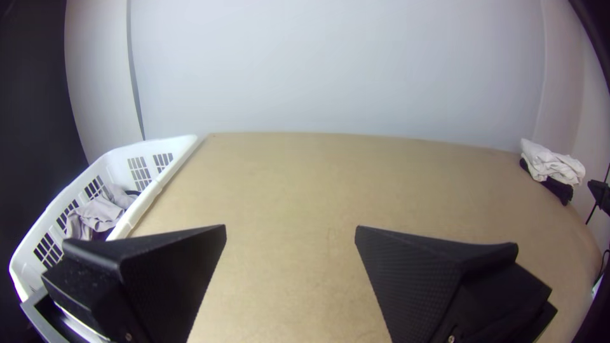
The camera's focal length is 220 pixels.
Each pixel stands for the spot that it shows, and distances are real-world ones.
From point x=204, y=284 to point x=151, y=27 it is 33.6 in.
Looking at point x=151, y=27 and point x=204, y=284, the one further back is point x=151, y=27.
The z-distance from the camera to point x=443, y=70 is 20.5 in.
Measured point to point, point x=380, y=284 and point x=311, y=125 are 24.9 in apart.
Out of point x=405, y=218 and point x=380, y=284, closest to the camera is point x=380, y=284.
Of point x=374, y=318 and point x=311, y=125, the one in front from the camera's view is point x=374, y=318.
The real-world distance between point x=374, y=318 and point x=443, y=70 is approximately 28.7 in.
